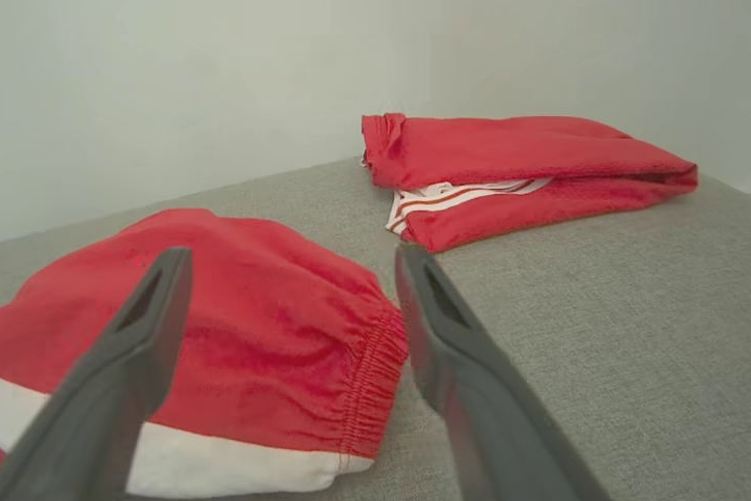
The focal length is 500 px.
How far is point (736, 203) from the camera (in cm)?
32.5
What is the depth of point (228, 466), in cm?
18.5
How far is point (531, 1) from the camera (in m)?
0.597
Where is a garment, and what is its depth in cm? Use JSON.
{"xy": [483, 175], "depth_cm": 35.1}
